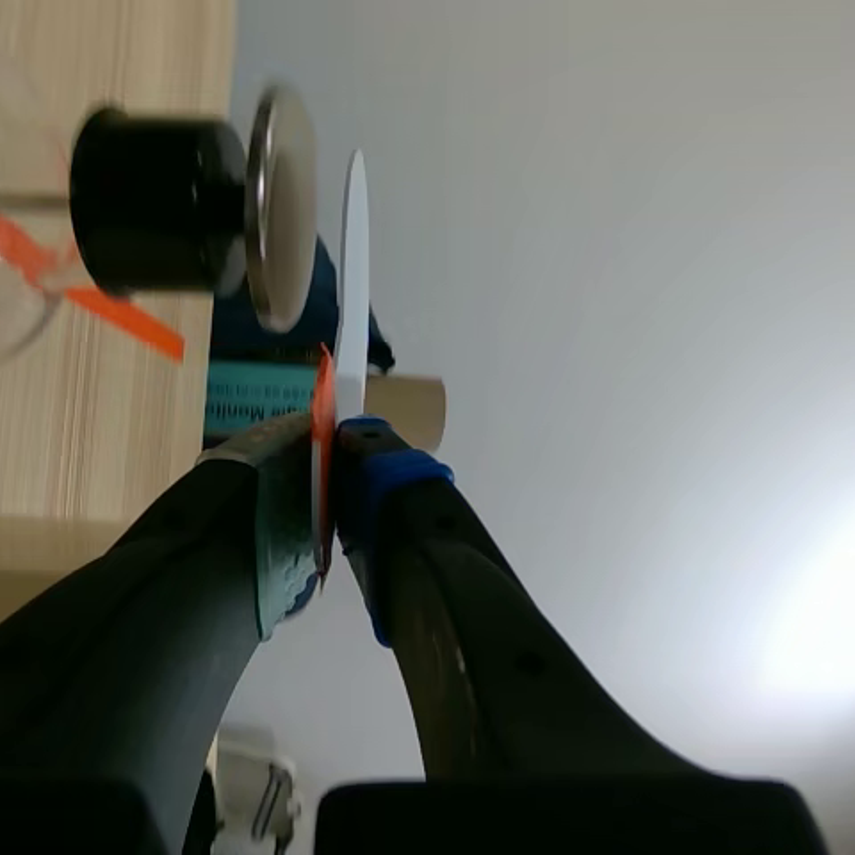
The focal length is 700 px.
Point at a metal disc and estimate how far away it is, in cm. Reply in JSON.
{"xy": [280, 214], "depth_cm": 14.4}
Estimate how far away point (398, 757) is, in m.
2.08
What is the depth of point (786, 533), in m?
1.37
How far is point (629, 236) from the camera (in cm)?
103.3
